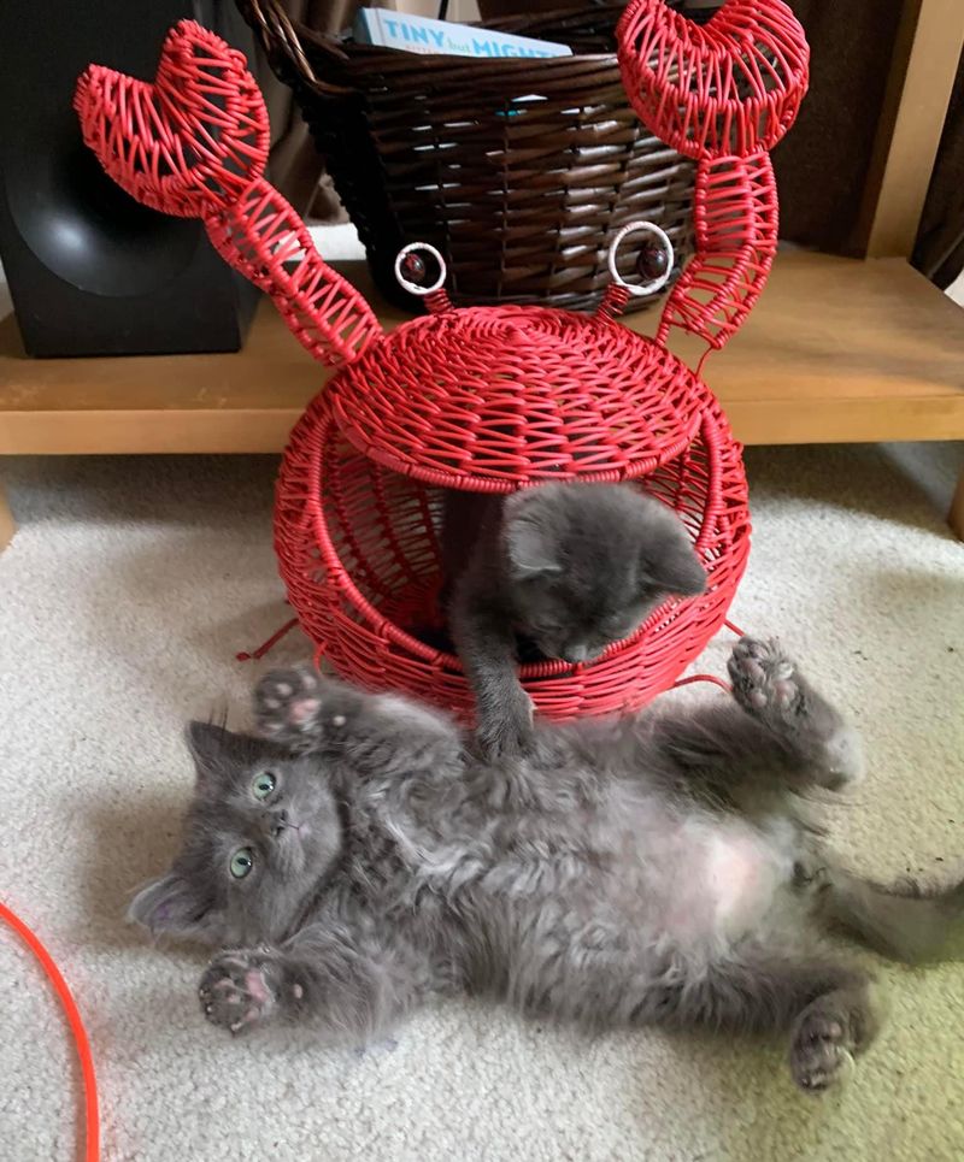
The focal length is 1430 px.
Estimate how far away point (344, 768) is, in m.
0.756
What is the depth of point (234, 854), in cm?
72.2
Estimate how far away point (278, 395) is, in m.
1.012
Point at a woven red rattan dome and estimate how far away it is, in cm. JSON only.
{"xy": [517, 400], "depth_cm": 76.9}
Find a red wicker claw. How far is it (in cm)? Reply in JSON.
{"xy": [221, 180], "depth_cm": 76.2}
